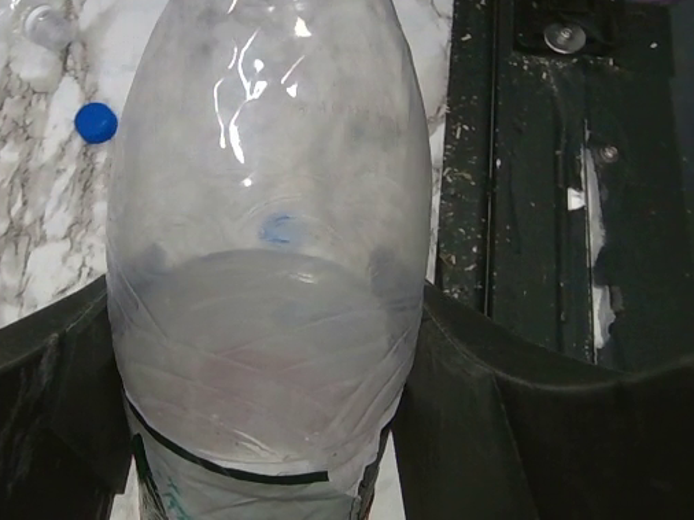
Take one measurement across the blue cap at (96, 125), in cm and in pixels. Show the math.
Physical size ≈ 3.1 cm
Endpoints: (96, 103), (96, 143)
Size in the image = 143 - 103 = 40 px
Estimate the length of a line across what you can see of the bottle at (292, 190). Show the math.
Physical size ≈ 5.4 cm
Endpoints: (110, 190), (429, 190)
Size in the image = 429 - 110 = 319 px
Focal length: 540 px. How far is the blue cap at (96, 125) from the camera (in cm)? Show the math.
Distance = focal length · physical size / size in the image = 540 · 3.1 / 40 = 41.9 cm
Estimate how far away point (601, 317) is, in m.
0.329
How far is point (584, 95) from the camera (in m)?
0.390
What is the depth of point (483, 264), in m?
0.359
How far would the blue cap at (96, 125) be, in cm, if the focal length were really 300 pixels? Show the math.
Distance = focal length · physical size / size in the image = 300 · 3.1 / 40 = 23.2 cm
